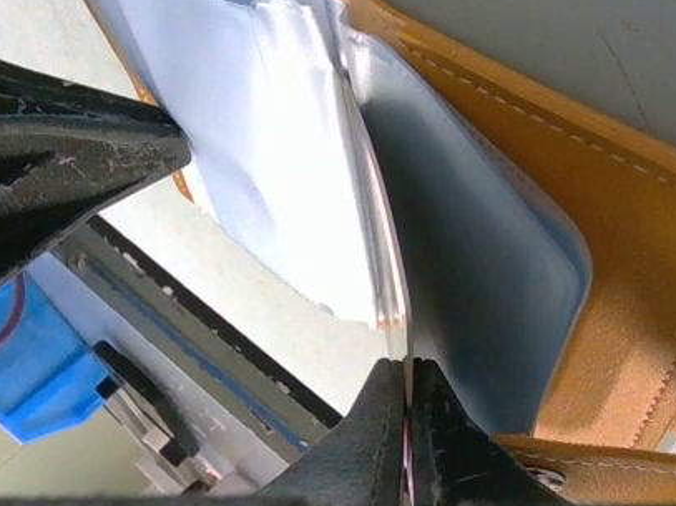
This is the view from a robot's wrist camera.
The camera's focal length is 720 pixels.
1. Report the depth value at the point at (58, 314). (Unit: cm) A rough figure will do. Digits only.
77
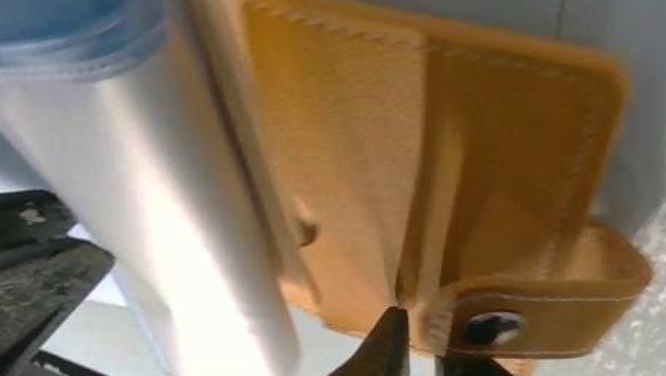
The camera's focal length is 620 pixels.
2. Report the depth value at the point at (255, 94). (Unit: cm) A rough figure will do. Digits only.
11
